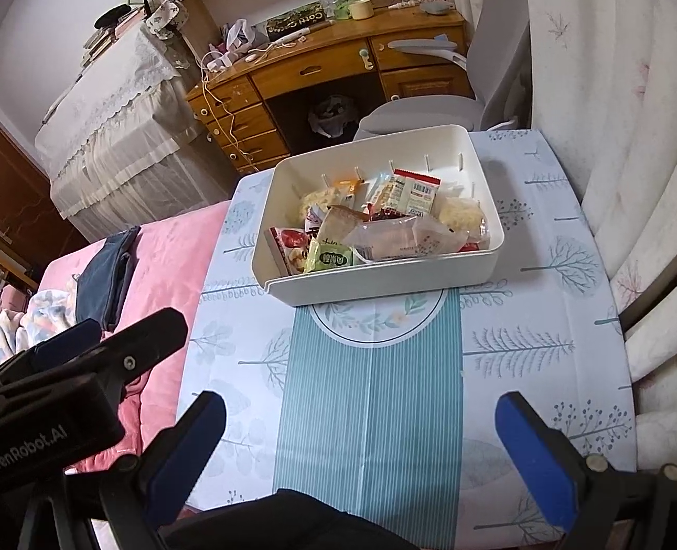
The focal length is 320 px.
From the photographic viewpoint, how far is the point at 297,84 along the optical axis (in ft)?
3.694

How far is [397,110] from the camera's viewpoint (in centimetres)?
99.6

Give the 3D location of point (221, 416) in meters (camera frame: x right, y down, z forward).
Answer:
(-0.047, 0.055, 0.112)

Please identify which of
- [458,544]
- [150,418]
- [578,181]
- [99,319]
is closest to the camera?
[458,544]

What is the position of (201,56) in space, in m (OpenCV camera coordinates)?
(-0.697, -1.097, 1.217)

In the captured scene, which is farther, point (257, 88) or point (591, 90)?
point (257, 88)

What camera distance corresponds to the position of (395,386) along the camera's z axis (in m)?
0.364

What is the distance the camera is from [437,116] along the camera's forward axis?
58.1cm

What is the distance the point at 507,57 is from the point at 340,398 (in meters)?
0.684

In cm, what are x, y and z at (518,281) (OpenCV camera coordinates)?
(23.7, 0.5, 37.6)

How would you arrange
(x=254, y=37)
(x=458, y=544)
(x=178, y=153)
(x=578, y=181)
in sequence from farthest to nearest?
(x=178, y=153)
(x=254, y=37)
(x=578, y=181)
(x=458, y=544)

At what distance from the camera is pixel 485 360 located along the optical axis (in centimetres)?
34.2

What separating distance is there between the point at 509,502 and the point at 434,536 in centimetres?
9.2

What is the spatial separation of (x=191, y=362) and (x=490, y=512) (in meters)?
0.492

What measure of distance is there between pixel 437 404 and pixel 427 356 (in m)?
0.061

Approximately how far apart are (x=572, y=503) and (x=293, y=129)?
5.384 feet

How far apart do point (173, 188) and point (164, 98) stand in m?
0.517

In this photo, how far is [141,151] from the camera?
4.372ft

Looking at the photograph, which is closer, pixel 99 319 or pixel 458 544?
pixel 458 544

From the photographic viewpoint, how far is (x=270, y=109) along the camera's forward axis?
4.149ft

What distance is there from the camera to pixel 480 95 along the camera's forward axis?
0.856m

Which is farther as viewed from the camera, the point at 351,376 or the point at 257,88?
the point at 257,88

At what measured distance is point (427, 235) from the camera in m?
0.313
